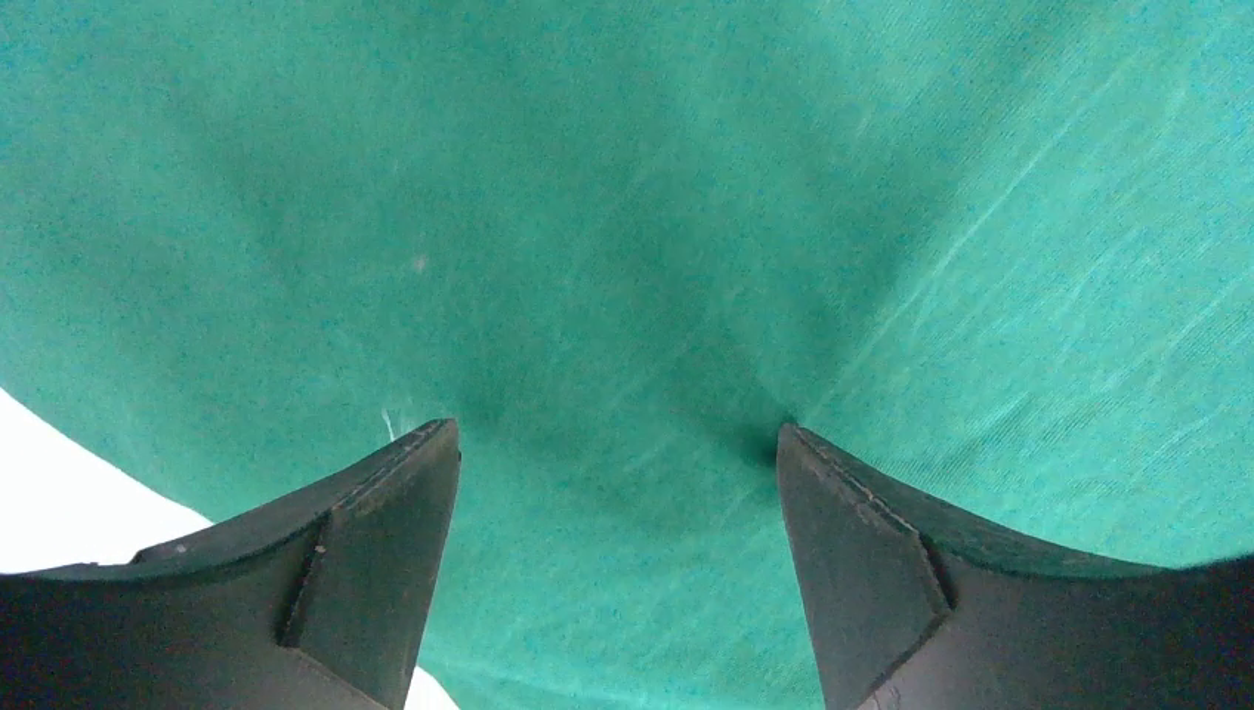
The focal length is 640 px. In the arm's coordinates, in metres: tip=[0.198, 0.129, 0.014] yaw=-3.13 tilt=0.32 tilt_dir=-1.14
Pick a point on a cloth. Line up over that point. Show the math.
Cloth: at (620, 230)
Spot straight below the gripper: (618, 423)
Gap right in the image ≈ 0.001 m
Gap up in the image ≈ 0.049 m
Image right, in the arm's axes = (cos(yaw), sin(yaw)) = (cos(-3.13), sin(-3.13)) = (-1.000, -0.012)
Image up, in the arm's axes = (-sin(yaw), cos(yaw)) = (0.012, -1.000)
Move = gap right · image right + gap up · image up = 0.001 · (-1.000, -0.012) + 0.049 · (0.012, -1.000) = (0.000, -0.049) m
Target = tip + move = (0.198, 0.129) + (0.000, -0.049) = (0.198, 0.080) m
Length of the move = √(0.000² + (-0.049)²) = 0.049 m
Lined up already (within 0.02 m)? 0.049 ≥ 0.02, so no
